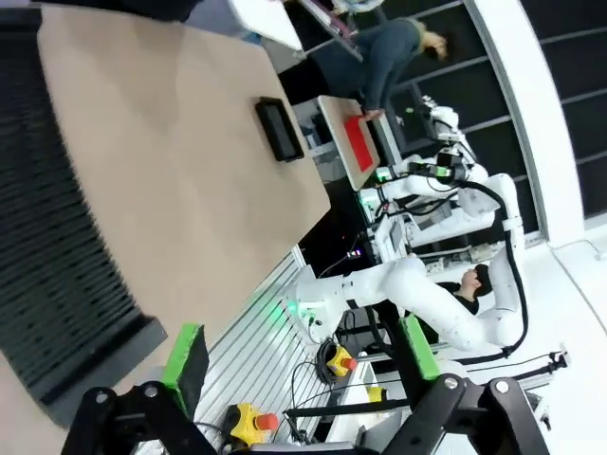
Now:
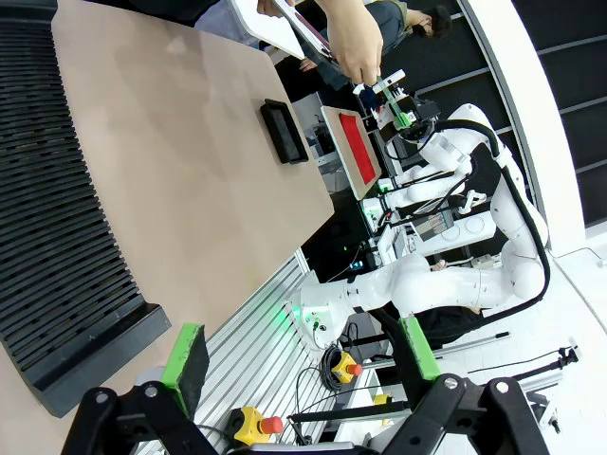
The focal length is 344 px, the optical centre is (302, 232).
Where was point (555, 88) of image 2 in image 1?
[556, 78]
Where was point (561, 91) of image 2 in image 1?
[562, 81]
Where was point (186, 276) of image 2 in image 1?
[181, 283]
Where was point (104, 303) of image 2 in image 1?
[103, 318]
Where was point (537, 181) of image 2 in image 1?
[535, 170]
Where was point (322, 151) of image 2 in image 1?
[320, 140]
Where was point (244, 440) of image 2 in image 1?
[240, 436]
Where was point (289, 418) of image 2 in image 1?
[284, 413]
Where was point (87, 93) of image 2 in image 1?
[79, 105]
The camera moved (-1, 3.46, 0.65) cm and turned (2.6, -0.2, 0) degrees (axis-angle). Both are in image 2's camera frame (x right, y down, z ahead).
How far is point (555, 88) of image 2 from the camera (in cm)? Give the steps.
Same point in image 1: (556, 78)
Lens distortion: too large to triangulate
Estimated depth: about 346.5 cm
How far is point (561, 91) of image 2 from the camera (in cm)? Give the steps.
Same point in image 1: (562, 81)
Lens distortion: too large to triangulate
Estimated depth: about 344.2 cm
